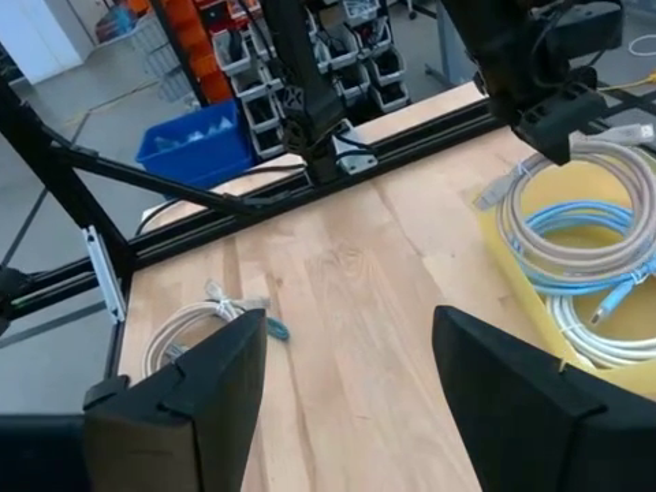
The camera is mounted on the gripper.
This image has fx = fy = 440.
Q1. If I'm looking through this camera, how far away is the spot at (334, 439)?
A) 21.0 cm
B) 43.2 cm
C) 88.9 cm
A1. B)

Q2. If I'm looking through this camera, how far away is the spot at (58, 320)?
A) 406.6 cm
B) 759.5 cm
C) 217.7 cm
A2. C)

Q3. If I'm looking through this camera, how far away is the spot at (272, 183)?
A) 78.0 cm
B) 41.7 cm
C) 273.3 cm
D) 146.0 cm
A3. A)

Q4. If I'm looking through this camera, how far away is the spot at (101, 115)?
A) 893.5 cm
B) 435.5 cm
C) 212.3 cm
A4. B)

